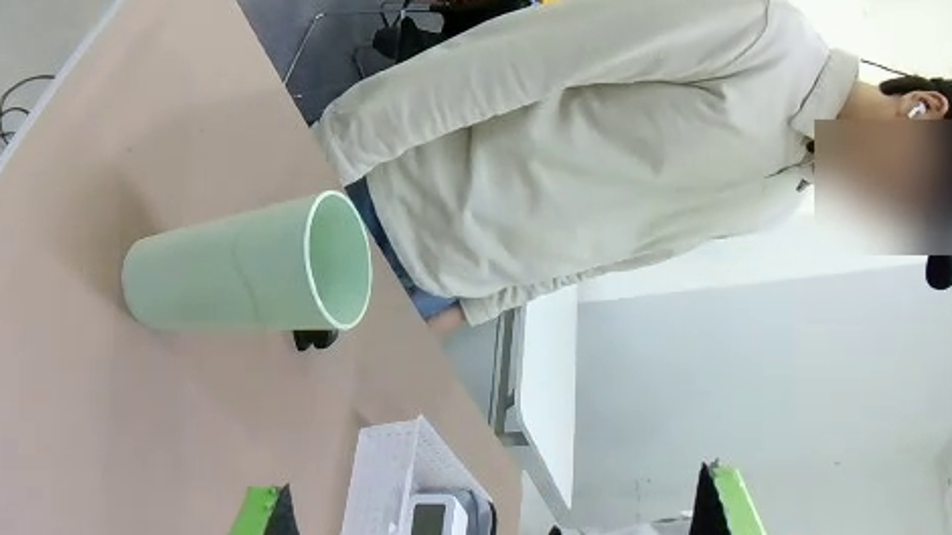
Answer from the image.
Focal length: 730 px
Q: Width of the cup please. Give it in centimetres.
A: 7.3
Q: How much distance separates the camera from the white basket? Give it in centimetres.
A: 76.8
